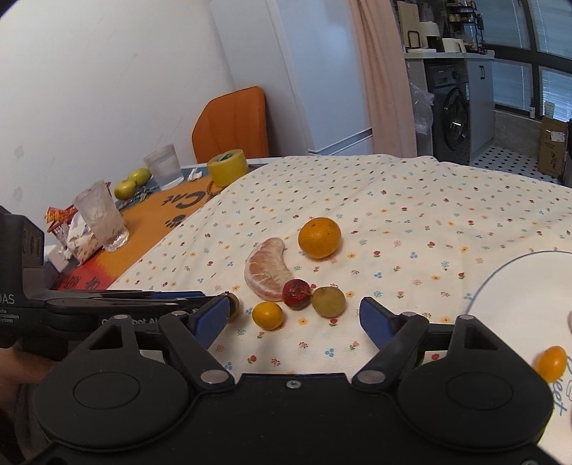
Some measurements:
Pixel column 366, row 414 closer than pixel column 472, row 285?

yes

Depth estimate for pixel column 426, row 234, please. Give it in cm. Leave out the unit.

25.6

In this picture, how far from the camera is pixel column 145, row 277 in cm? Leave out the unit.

32.6

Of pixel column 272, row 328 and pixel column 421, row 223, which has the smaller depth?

pixel column 272, row 328

